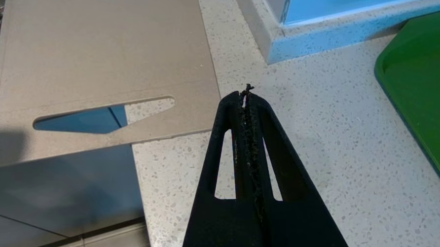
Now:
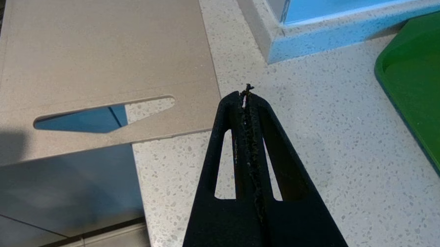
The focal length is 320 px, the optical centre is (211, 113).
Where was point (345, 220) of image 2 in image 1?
[345, 220]
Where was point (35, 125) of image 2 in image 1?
[35, 126]
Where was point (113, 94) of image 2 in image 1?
[112, 95]
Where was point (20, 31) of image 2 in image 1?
[19, 31]
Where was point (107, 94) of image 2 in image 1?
[107, 94]
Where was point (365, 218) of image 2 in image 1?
[365, 219]
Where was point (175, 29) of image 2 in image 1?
[175, 29]
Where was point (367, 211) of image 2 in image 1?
[367, 212]
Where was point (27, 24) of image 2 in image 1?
[26, 24]
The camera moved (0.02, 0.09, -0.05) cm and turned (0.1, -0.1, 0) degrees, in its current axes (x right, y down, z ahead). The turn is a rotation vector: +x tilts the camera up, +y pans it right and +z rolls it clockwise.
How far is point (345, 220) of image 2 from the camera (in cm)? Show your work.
Match in image 1: (345, 220)
Lens distortion: small
Without the rotation = (345, 220) rotated by (-0.1, 0.1, 0) degrees = (346, 221)
Shift in x = 346 - 345 = 1 px, too small to triangulate
Estimated depth ~ 30.7 cm
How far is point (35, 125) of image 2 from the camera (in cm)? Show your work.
Match in image 1: (35, 126)
Lens distortion: small
Without the rotation = (35, 126) rotated by (-0.1, 0.1, 0) degrees = (36, 127)
Shift in y = 127 - 125 = 2 px, too small to triangulate
Estimated depth ~ 35.8 cm
